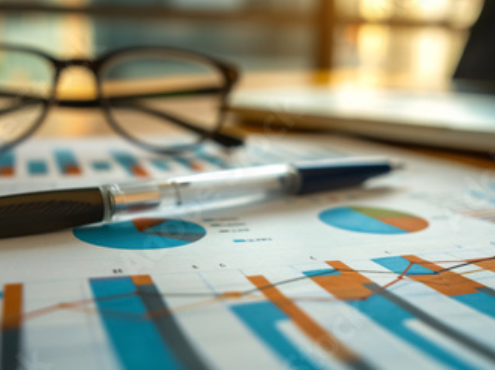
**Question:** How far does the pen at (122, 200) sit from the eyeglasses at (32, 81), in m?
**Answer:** 0.158

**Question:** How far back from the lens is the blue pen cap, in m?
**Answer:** 0.233

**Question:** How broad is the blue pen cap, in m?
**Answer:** 0.008

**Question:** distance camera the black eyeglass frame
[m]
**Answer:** 0.314

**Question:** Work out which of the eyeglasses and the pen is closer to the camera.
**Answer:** pen

